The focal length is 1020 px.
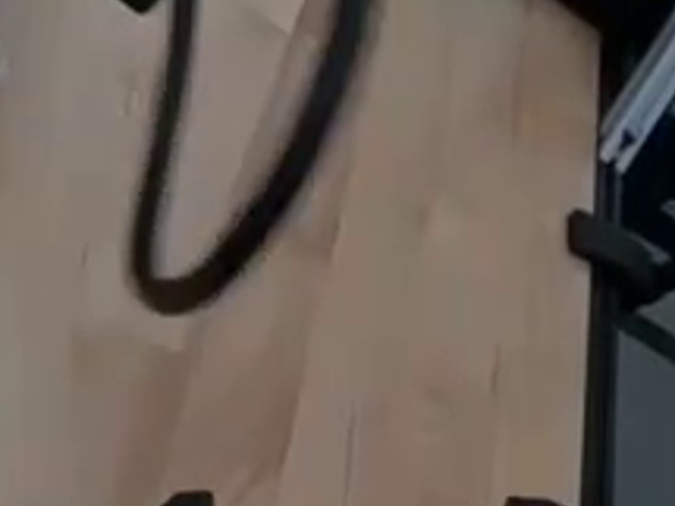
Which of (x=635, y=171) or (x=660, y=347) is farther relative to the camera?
(x=660, y=347)

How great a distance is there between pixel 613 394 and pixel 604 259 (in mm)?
75

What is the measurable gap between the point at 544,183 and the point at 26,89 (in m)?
0.286

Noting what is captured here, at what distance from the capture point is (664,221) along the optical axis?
75.7 cm

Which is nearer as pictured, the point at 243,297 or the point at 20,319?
the point at 20,319

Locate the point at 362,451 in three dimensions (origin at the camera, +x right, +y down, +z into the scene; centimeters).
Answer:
(1.0, 8.0, 40.7)

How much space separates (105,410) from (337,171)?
17.3 cm

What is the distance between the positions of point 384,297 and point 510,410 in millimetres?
79

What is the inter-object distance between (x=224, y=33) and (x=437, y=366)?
0.587 feet

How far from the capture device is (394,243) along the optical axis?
473 mm

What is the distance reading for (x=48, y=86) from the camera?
402mm

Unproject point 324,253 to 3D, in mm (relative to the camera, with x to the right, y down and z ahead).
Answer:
(-6, 1, 445)

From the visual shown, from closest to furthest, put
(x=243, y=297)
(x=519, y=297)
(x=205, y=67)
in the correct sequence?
(x=243, y=297)
(x=205, y=67)
(x=519, y=297)

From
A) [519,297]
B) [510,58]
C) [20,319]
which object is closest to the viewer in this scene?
[20,319]

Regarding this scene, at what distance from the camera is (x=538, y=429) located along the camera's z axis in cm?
47.1

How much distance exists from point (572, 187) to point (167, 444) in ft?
1.006

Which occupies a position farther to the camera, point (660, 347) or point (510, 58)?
point (660, 347)

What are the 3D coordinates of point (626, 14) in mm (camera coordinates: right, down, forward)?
(177, -146, 659)

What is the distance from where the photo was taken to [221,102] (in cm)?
45.1

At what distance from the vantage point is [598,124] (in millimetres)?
621

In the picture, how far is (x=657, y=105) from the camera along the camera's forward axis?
0.609 metres

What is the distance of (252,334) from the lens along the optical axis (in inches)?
15.83

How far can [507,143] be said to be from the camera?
55.9 centimetres
